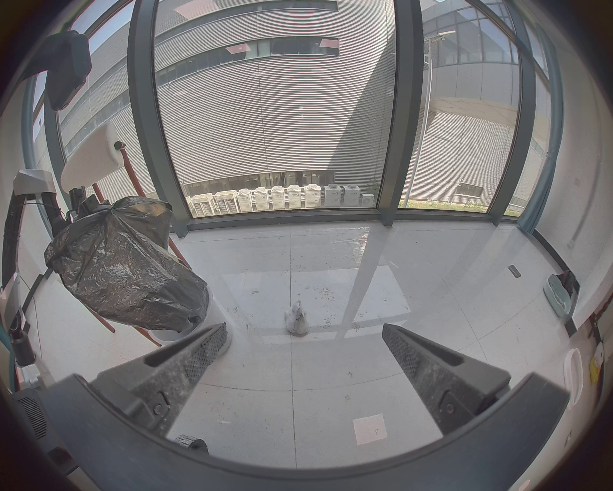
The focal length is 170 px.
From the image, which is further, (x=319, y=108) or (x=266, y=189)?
(x=266, y=189)

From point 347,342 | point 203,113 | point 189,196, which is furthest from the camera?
point 189,196

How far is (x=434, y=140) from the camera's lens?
32.98 inches

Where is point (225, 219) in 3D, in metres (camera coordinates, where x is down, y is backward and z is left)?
(-0.190, -1.086, 0.564)

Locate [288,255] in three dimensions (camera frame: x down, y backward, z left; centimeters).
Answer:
(4.7, -88.7, 9.6)

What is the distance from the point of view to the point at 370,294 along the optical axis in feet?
2.25

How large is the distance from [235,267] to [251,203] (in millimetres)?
502

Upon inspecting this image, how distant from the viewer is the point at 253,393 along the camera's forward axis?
40.5 centimetres

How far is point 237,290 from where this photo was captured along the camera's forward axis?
71.6 cm

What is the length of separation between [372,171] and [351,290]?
795 mm

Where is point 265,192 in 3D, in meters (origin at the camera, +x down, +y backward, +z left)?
(-0.364, -1.065, 0.273)

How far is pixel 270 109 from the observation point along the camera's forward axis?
2.458ft

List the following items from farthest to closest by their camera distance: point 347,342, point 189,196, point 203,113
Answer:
point 189,196
point 203,113
point 347,342

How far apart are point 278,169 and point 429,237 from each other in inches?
44.13

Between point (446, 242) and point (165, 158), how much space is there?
196.7cm

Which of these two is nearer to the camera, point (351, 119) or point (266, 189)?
point (351, 119)

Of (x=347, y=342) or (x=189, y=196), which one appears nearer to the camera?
(x=347, y=342)

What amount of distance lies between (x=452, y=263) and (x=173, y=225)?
72.77 inches

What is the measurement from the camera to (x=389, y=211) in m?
1.01

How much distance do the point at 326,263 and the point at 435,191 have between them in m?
1.12

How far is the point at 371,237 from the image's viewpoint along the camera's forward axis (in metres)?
0.99

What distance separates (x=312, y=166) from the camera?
0.98m

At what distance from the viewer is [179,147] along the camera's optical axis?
80.5 centimetres
